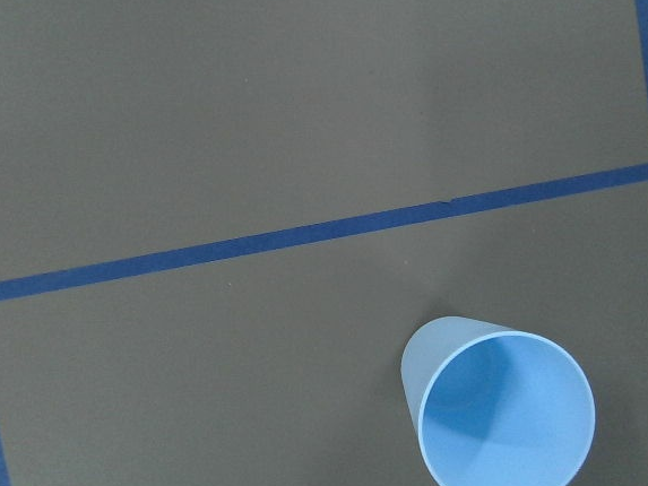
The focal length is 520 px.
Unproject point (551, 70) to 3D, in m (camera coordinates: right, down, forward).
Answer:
(0.129, -0.098, 0.293)

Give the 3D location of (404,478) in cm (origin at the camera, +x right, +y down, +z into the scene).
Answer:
(4.6, 13.6, 30.2)

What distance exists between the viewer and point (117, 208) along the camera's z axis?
281 millimetres

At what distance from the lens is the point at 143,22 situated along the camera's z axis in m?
0.276

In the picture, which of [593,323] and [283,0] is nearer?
[283,0]

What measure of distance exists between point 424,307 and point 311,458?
106 mm

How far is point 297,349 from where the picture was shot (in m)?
0.293

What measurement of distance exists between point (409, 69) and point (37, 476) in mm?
300

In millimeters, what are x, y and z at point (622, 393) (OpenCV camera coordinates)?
(178, 90, 308)

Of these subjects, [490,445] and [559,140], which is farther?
[559,140]

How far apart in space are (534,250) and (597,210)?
0.044 meters

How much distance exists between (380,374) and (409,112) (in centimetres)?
14.8

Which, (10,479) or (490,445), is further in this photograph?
(10,479)

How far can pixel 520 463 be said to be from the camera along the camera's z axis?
0.242 metres

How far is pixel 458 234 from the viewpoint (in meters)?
0.295

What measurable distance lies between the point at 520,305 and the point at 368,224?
0.101 metres

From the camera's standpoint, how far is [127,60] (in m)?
0.277

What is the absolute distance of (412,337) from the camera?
0.960 feet

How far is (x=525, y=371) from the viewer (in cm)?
26.6

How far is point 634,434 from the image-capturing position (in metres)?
0.310

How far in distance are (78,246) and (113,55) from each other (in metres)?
0.102
